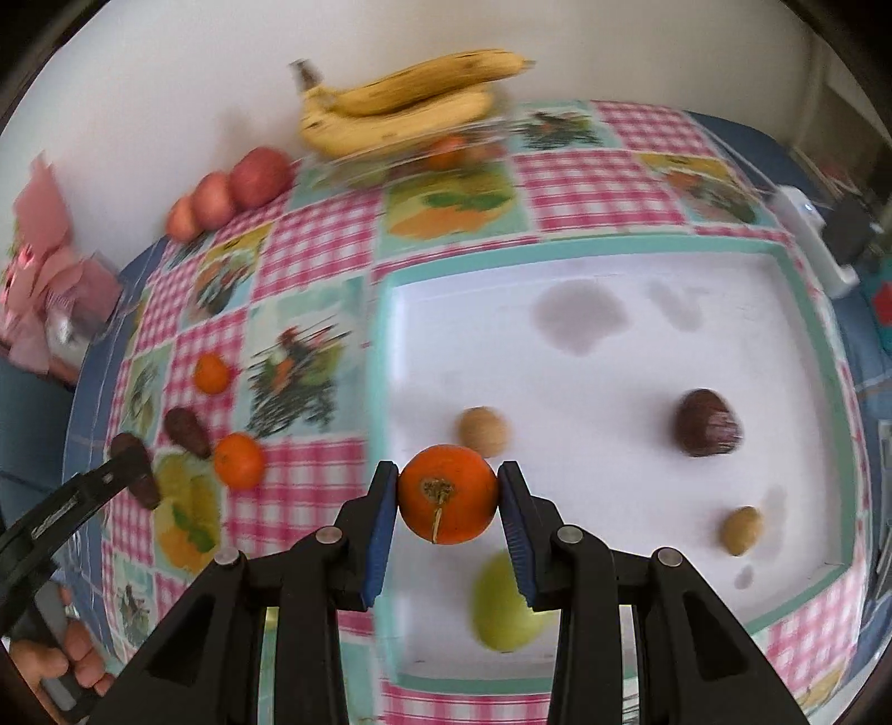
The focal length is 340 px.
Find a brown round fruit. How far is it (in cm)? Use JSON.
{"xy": [481, 429], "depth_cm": 16.0}
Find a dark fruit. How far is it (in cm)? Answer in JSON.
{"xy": [707, 429], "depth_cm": 12.7}
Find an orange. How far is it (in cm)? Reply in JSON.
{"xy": [447, 489], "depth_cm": 10.6}
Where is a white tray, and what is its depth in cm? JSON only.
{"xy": [664, 323], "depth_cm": 17.6}
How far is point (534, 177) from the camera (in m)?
0.243
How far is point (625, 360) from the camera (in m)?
0.176
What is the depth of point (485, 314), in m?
0.206
